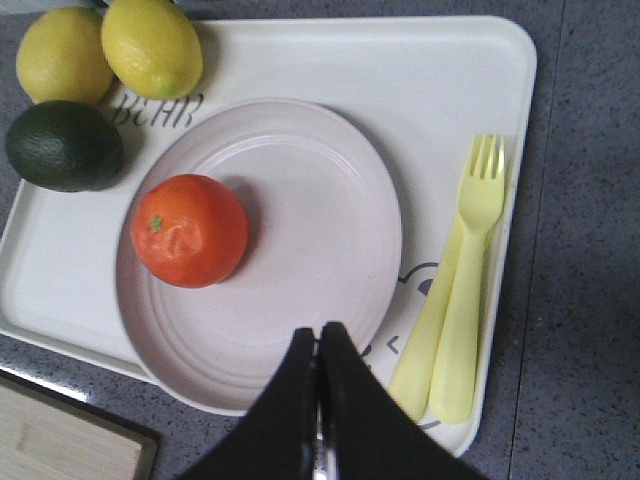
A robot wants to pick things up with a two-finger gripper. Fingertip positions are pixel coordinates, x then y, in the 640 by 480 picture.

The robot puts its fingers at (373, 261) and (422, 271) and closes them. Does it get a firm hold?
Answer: Yes

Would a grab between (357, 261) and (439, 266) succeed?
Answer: Yes

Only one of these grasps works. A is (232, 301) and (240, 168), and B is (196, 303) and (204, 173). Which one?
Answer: B

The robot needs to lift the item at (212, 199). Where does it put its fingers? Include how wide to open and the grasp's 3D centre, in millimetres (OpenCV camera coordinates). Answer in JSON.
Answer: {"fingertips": [[166, 299], [227, 170]], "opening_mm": 90, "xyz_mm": [-75, 3, 312]}

